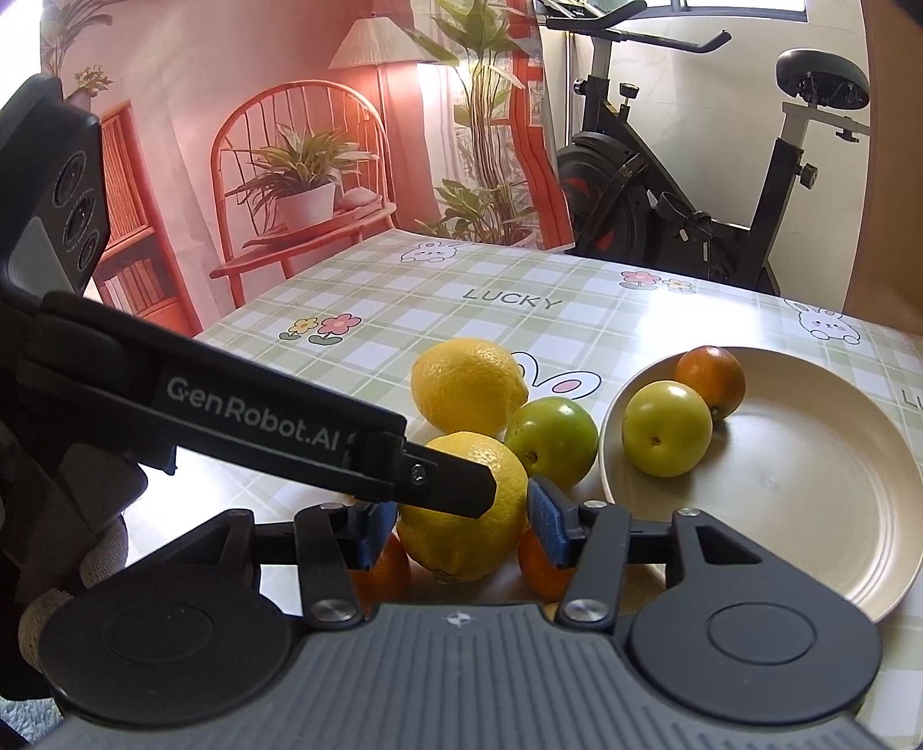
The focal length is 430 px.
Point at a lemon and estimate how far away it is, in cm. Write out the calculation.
Position in the image: (466, 383)
Endpoints: (411, 383), (527, 389)
Apparent span = sqrt((527 - 411)^2 + (389 - 383)^2) = 116 px
Real span: about 6.1 cm
Distance = focal length * real span / apparent span = 430 * 6.1 / 116 = 22.6 cm
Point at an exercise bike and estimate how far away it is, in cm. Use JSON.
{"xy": [633, 214], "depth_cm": 101.6}
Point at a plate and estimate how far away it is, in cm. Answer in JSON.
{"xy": [809, 469], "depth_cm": 17.2}
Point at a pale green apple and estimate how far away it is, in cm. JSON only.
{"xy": [668, 420], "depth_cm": 17.4}
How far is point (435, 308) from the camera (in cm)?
38.3
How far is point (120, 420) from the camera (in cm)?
6.0
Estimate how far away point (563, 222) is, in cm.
115.3
